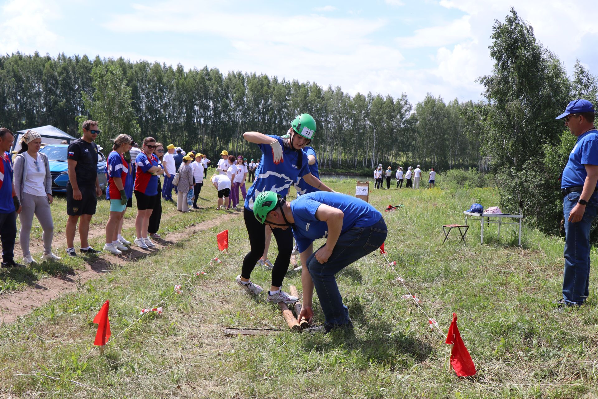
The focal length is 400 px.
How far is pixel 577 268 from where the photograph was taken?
13.2 feet

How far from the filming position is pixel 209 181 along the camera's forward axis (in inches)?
923

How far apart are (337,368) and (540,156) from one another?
20.4m

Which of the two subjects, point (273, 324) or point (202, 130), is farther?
point (202, 130)

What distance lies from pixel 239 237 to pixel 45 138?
644 inches

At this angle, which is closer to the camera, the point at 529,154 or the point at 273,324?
the point at 273,324

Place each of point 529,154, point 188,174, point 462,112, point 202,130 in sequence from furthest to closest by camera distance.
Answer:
point 202,130 → point 462,112 → point 529,154 → point 188,174

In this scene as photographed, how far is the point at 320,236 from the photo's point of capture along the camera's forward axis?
3598mm

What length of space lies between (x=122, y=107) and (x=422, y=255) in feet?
115

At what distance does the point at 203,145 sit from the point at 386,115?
25937 millimetres

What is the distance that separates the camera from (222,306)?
446 cm

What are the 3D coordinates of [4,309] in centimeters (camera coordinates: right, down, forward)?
(-305, 114, 416)

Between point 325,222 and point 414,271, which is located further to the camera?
point 414,271

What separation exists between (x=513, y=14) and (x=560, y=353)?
25152 millimetres

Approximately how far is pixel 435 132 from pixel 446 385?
5947cm

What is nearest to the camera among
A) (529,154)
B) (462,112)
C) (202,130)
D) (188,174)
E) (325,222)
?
(325,222)

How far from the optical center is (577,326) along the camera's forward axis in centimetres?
371

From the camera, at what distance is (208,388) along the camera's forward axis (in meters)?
2.90

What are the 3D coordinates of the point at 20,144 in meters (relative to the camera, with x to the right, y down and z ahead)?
(-4.00, -0.80, 5.78)

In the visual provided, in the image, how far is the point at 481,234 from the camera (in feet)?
25.2

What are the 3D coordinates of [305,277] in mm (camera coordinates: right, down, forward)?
(59, 755, 3902)

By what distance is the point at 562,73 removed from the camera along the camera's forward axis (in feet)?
78.4

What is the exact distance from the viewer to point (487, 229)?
8.74m
